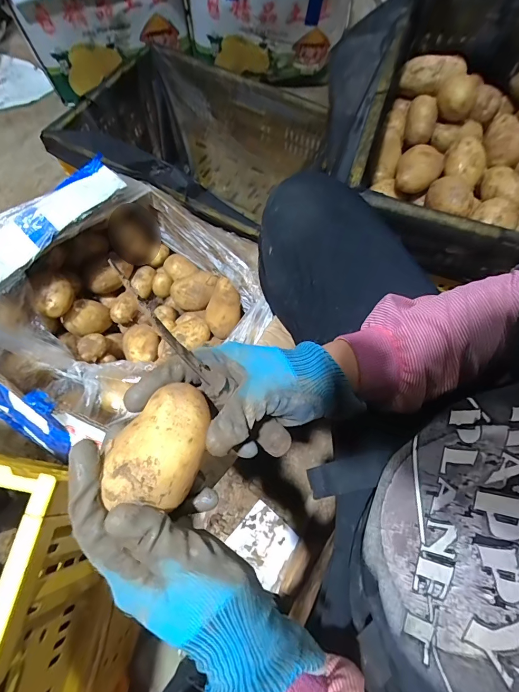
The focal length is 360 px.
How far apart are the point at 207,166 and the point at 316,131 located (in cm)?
34.0

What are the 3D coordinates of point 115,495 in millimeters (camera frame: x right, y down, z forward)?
(-87, 90, 216)

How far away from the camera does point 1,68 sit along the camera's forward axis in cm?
126.5

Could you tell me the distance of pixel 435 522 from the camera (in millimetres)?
277

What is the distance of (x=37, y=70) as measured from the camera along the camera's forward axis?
1.28 metres

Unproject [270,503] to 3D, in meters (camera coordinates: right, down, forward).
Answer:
(0.021, 0.310, 0.703)

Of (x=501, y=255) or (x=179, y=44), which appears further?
(x=179, y=44)

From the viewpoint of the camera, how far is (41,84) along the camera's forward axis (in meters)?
1.25

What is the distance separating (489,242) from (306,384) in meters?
0.31

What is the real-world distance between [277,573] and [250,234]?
2.046ft

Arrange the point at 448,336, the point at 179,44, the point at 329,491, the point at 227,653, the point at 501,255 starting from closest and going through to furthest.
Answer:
the point at 227,653, the point at 448,336, the point at 329,491, the point at 501,255, the point at 179,44

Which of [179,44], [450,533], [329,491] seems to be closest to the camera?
[450,533]

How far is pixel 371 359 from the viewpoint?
0.30m

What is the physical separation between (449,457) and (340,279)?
0.633ft

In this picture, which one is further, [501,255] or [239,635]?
[501,255]

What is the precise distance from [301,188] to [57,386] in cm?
44.6

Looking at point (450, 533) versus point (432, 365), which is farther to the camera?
point (432, 365)

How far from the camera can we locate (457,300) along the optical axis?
0.32 metres

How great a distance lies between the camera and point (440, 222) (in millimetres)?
417

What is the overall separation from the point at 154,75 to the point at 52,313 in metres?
0.75

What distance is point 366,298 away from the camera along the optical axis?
1.217ft

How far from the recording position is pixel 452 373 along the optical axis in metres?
0.31

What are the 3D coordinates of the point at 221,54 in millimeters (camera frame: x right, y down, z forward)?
(-122, -946, 1159)
